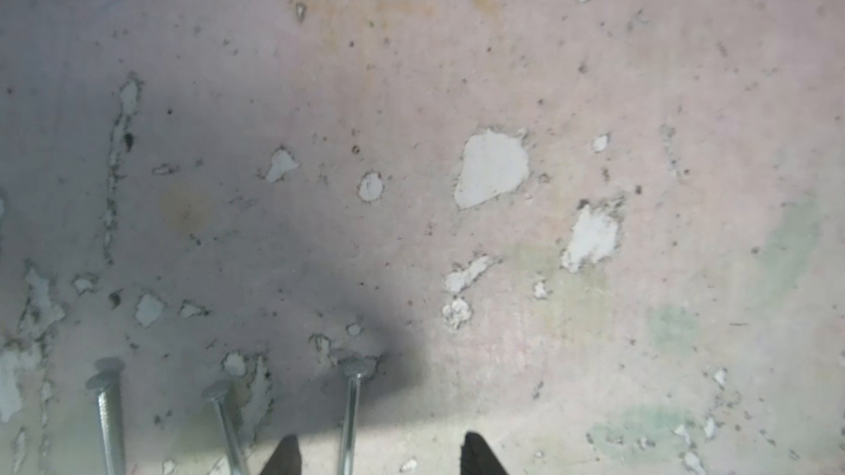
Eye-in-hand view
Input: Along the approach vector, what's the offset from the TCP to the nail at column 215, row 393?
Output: The approach depth from the fingertips to the nail at column 215, row 393 is about 1.0 centimeters.
